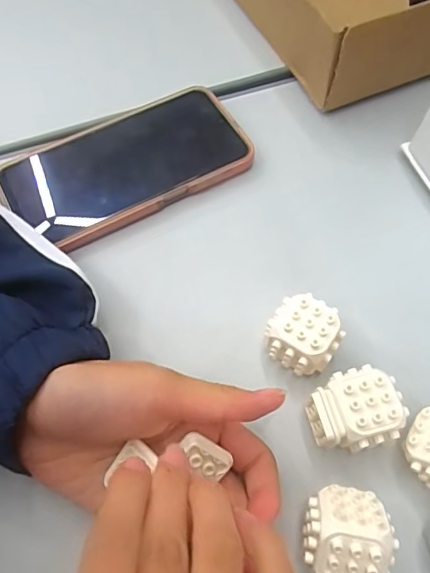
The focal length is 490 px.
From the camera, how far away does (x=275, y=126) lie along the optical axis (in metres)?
0.363

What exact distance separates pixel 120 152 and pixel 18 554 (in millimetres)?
243

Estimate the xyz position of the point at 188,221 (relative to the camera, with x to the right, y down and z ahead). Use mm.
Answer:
(-18, -44, 323)

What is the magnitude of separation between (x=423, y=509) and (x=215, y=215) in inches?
8.10

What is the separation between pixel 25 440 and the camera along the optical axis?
8.67 inches

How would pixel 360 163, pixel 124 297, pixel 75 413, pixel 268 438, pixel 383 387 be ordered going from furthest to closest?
1. pixel 360 163
2. pixel 124 297
3. pixel 268 438
4. pixel 383 387
5. pixel 75 413

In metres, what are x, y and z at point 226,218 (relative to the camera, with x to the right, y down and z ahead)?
(0.008, -0.046, 0.326)

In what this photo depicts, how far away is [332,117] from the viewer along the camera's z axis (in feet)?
1.200

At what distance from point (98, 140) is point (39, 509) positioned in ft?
0.762

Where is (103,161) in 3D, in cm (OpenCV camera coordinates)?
(-7.6, -8.5, 32.8)

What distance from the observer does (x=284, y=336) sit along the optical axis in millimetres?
254

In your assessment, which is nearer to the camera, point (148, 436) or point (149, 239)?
point (148, 436)

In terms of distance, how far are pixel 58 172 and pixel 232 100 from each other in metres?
0.146

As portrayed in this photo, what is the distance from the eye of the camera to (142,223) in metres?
0.324

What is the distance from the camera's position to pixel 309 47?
331 mm

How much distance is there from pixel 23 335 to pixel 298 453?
152 mm

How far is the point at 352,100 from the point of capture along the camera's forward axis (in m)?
0.360

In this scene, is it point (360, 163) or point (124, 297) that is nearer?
point (124, 297)

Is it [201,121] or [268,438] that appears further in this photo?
[201,121]

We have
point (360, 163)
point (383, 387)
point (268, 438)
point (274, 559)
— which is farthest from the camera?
point (360, 163)

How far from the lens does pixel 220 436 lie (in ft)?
0.776

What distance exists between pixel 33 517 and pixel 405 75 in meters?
0.379

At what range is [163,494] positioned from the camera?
0.185 meters
